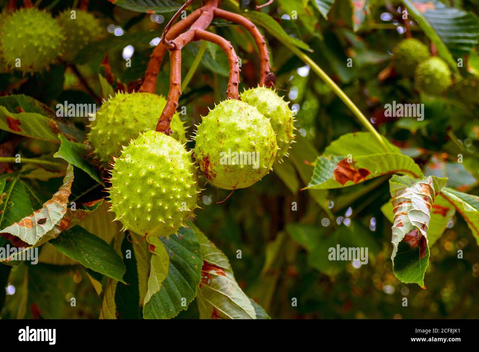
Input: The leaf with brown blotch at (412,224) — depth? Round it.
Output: 37 cm
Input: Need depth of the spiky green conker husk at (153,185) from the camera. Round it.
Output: 35 cm
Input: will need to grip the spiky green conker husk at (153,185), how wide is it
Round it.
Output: 5 cm
